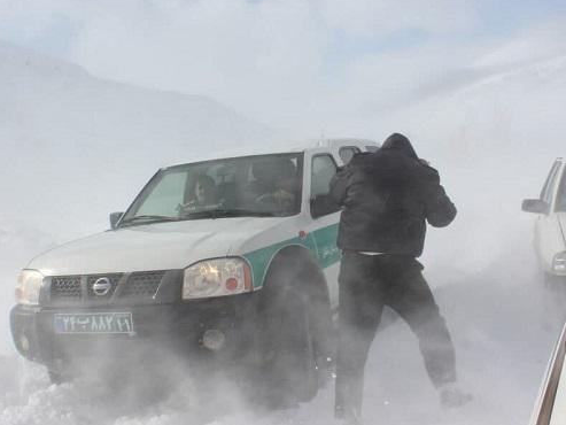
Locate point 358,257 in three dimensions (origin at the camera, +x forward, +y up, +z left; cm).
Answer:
(416, -29, -47)

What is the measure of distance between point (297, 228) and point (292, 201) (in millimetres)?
336

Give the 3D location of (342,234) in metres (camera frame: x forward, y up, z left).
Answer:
(4.23, -0.14, -0.38)

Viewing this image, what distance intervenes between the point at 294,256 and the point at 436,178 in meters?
1.07

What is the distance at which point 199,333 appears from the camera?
3904 mm

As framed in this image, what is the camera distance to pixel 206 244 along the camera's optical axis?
162 inches

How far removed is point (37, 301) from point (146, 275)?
0.86m

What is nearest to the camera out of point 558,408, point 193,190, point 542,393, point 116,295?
point 558,408

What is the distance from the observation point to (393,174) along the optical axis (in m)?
4.13

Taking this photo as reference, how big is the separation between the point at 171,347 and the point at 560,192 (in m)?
4.45

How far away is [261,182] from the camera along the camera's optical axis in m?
5.21

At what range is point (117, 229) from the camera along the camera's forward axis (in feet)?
17.1

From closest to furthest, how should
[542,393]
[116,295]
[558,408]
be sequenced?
[558,408] < [542,393] < [116,295]

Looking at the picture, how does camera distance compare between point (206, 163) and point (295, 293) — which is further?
point (206, 163)

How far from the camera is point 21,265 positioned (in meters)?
12.4

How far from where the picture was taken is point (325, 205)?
452cm

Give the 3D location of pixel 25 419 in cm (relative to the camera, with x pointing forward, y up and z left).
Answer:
(422, -137, 169)

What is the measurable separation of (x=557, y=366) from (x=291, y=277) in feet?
9.56

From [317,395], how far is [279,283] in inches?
34.8

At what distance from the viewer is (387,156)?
4.19m

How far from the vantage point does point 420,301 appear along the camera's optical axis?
13.7 ft

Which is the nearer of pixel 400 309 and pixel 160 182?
pixel 400 309
